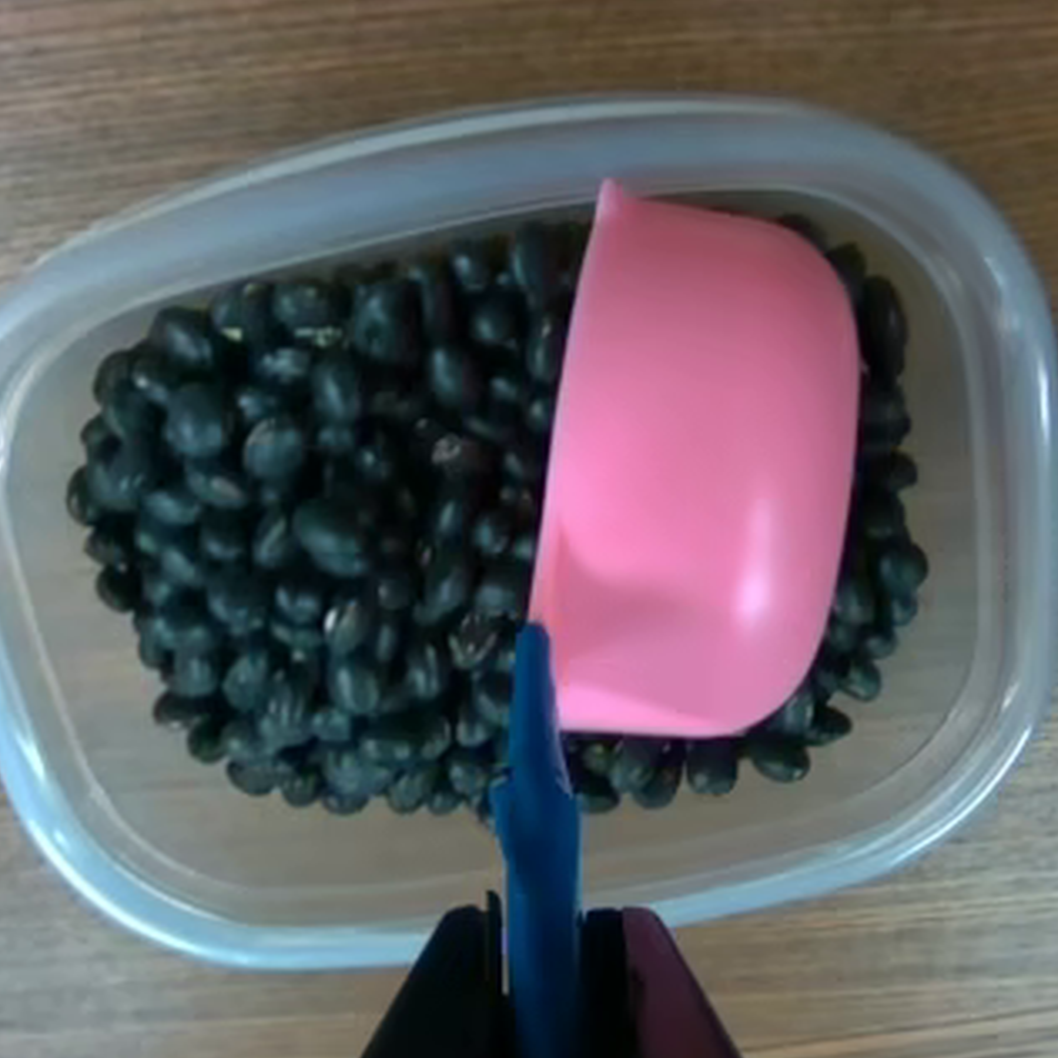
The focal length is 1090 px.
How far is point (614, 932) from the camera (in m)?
0.086
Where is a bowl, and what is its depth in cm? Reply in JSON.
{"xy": [252, 882], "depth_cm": 17.7}
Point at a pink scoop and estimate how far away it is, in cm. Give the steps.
Pixel: (708, 410)
Opposite edges: (667, 733), (731, 215)
Span in the image = √((731 - 667)² + (733 - 215)²) = 522 px
Actual span ≈ 6.9 cm
Depth = focal length · actual span / span in the image = 1090 · 6.9 / 522 = 14.4 cm
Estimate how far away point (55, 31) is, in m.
0.195
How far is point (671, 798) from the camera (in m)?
0.174
